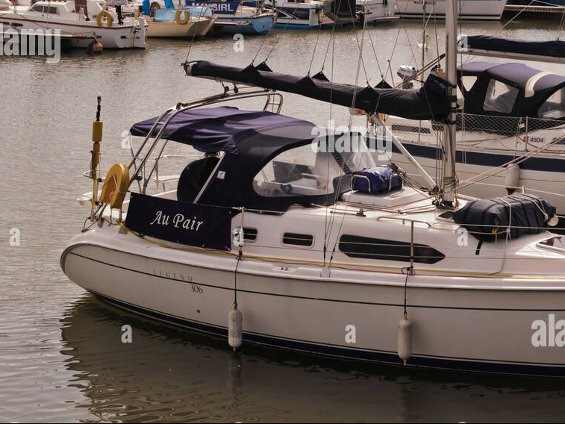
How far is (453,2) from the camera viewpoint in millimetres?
12102

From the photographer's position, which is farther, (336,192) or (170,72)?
(170,72)

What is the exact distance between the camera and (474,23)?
4696 cm

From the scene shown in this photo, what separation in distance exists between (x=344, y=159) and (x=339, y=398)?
10.2ft

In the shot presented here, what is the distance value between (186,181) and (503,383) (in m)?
4.72

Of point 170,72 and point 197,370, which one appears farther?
point 170,72

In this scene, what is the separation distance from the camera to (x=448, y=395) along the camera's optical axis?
38.7ft

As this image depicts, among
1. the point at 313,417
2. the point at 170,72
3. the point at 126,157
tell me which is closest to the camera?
the point at 313,417

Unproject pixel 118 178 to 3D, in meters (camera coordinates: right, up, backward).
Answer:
(-2.12, 0.44, -13.90)

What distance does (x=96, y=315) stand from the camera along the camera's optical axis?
47.7 feet

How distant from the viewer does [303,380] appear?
12.4 m

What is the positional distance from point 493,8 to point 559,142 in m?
30.7

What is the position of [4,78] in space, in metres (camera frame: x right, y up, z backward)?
(-8.65, 4.19, -33.66)

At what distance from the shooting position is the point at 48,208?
63.0 feet

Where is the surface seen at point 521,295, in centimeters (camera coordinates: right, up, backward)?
(254, -90, -1121)

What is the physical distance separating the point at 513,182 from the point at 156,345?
7.32 m

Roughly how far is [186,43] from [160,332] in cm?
2957

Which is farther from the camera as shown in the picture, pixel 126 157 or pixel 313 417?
pixel 126 157

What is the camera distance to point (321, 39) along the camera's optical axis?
43.4 m

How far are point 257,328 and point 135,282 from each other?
6.29 ft

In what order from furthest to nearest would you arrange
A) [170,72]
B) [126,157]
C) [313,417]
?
[170,72] > [126,157] > [313,417]

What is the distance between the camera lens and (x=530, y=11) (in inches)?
2017

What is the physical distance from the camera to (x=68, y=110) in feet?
92.2
